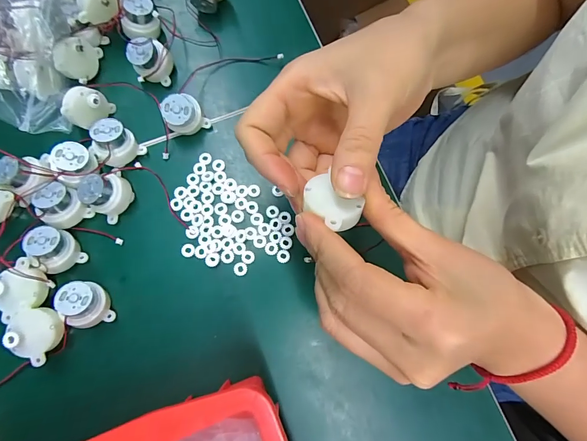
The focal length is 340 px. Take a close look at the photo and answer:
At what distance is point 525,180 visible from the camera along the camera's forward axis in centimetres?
22.0

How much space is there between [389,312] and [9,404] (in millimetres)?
278

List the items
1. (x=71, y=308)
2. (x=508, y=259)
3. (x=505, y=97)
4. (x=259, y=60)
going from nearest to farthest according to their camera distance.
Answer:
(x=71, y=308), (x=508, y=259), (x=259, y=60), (x=505, y=97)

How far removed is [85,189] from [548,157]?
1.022 feet

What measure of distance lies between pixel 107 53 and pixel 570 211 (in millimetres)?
372

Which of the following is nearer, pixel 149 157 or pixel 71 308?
pixel 71 308

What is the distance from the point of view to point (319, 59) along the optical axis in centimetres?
18.6

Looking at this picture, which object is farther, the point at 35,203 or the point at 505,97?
the point at 505,97

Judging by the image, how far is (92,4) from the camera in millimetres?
270

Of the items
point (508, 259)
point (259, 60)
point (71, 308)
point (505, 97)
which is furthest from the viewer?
point (505, 97)

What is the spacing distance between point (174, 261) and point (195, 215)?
41 mm

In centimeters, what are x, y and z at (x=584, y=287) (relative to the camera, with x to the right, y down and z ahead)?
(16.5, 3.8, 19.3)

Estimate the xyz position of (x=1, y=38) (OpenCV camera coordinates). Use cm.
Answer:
(-22.8, -14.3, 26.6)

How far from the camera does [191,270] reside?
270 millimetres

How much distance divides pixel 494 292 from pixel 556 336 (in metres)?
0.06

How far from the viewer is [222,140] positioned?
29.8 cm

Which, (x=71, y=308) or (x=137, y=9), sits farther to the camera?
(x=137, y=9)

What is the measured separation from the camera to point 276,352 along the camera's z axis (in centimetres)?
26.5

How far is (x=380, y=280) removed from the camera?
145mm

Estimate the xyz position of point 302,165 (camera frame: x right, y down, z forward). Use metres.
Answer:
(0.006, -0.034, 0.211)

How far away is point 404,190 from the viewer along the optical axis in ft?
1.32

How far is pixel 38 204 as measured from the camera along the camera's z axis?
0.25 m

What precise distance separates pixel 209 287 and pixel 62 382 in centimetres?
12.3
